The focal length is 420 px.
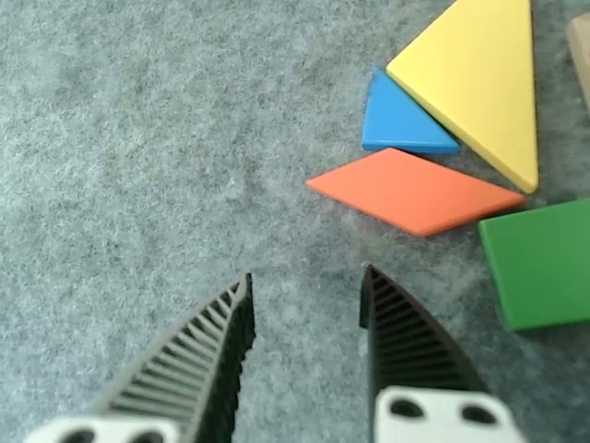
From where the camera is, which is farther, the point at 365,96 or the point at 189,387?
the point at 365,96

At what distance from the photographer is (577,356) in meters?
0.12

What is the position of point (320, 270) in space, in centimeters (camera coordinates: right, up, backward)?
(1.2, -1.9, -15.3)

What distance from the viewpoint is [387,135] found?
144 mm

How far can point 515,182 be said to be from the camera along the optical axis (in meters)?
0.13

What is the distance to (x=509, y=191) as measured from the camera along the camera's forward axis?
0.416 ft

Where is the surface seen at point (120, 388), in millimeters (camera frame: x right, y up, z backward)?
(-32, -33, -82)

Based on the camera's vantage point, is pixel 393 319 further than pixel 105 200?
No

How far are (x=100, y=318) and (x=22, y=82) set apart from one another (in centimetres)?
13.6

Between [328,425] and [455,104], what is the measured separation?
0.376 feet

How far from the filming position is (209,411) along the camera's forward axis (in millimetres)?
79

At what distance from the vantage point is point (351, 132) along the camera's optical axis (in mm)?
159

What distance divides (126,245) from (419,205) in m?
0.12

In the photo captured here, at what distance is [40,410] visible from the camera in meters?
0.18

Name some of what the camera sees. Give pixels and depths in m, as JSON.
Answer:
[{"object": "orange parallelogram", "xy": [415, 189], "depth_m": 0.135}]

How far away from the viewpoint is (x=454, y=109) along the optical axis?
13.6 cm

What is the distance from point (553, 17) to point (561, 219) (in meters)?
0.07

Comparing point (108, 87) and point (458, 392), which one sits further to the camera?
point (108, 87)
